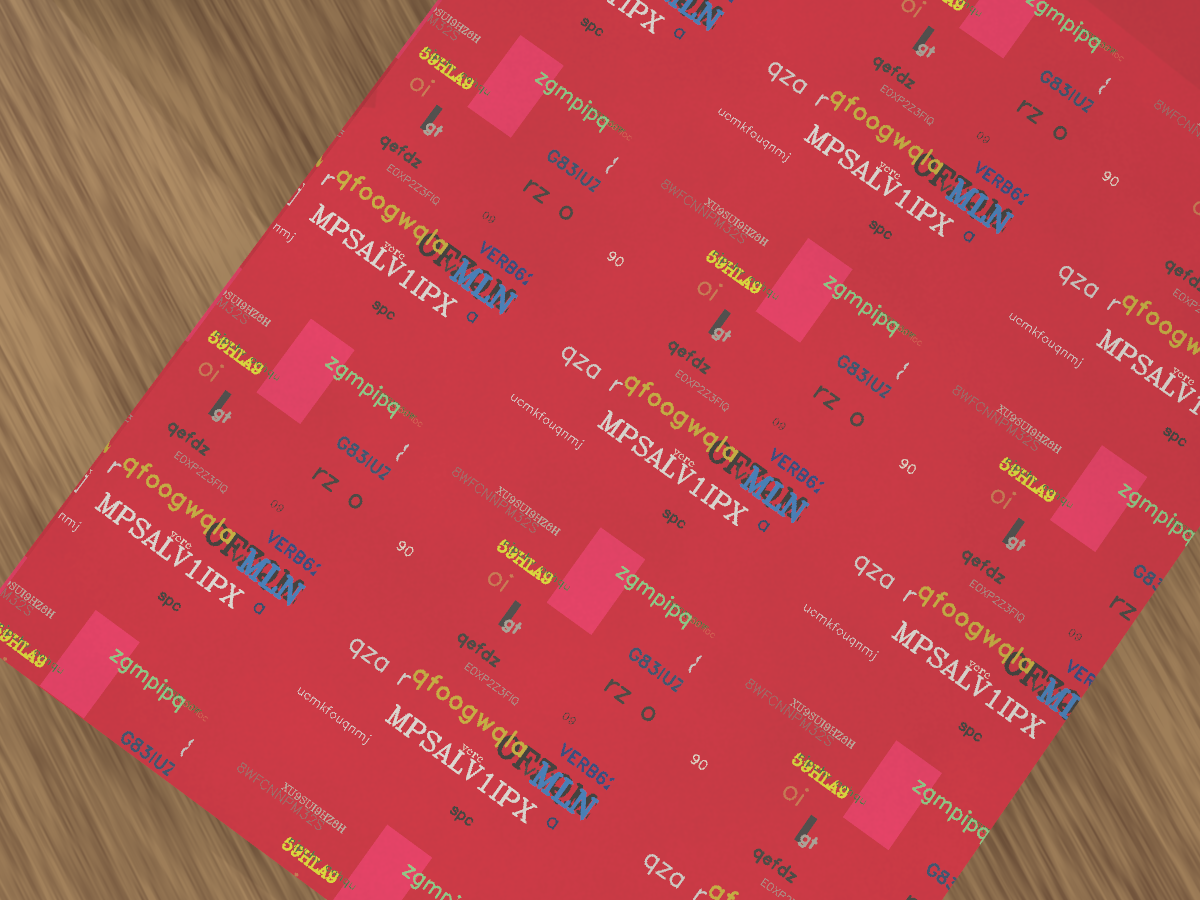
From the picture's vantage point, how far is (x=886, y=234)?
22.8 centimetres

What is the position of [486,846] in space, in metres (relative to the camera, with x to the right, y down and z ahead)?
(-0.020, 0.069, 0.221)

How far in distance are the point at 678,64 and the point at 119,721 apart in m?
0.15

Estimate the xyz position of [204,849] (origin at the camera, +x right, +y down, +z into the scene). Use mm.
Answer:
(-75, 76, 242)

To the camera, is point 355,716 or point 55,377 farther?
point 55,377

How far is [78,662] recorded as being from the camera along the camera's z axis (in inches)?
8.79

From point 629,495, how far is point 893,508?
4.6 centimetres

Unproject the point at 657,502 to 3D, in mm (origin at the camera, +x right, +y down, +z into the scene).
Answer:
(10, 9, 225)

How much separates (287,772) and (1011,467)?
13.7 centimetres

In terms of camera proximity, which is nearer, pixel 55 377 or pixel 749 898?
pixel 749 898

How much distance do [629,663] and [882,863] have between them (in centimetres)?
5.6

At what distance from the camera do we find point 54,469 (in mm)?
246

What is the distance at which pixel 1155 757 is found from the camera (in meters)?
0.24

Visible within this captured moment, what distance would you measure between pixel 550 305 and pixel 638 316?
0.052 feet

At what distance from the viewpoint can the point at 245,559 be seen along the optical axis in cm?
22.4

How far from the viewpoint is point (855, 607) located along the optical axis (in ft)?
0.73

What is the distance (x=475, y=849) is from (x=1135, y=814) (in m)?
0.12

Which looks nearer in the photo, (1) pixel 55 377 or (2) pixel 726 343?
(2) pixel 726 343

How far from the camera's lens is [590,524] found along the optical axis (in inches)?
8.84

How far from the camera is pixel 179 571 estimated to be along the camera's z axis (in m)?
0.22

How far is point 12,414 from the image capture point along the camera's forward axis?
247mm
